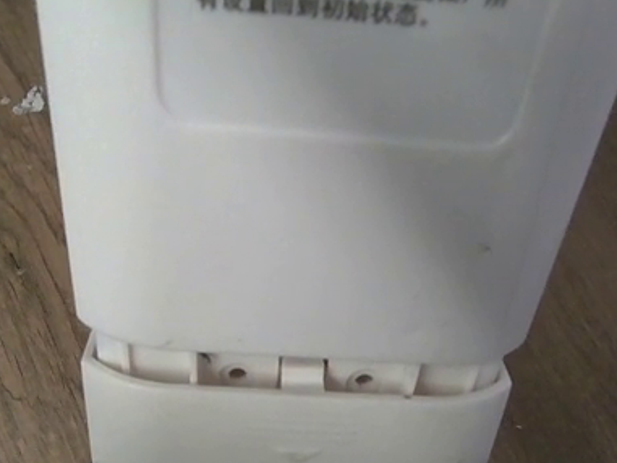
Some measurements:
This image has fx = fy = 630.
- Where along the depth axis is the surface at (585, 97), counting from the camera in millimetres?
= 62
- Please tell me whether the surface at (39, 89) or the surface at (553, 154) is farther from the camera.
= surface at (39, 89)
- depth of the surface at (334, 261)
[millimetres]
= 68
